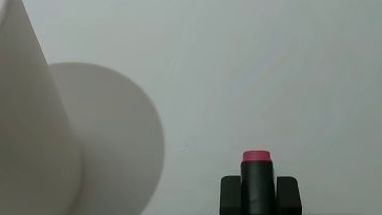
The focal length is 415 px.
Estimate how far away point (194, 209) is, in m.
0.168
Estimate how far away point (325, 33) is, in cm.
21.1
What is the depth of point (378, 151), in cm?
18.5
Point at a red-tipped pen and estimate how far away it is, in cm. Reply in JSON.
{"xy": [256, 166], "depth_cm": 16.3}
